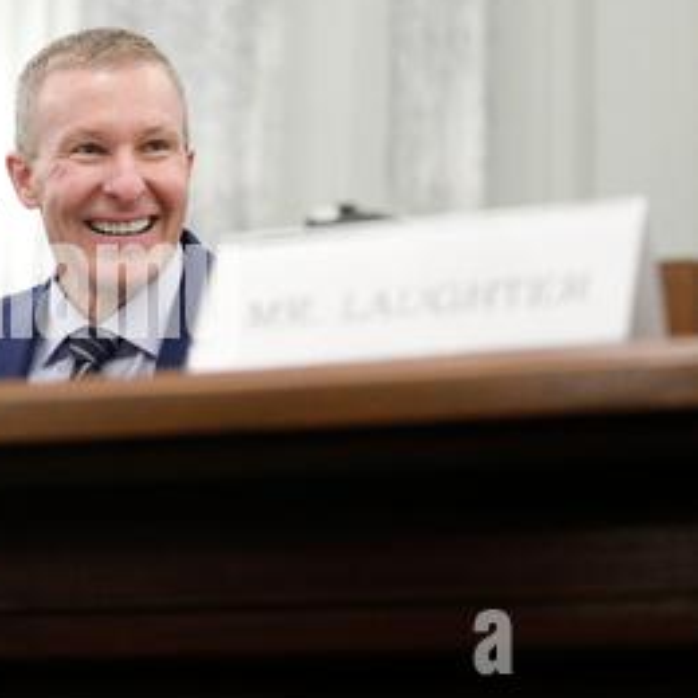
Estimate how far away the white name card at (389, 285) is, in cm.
179.7
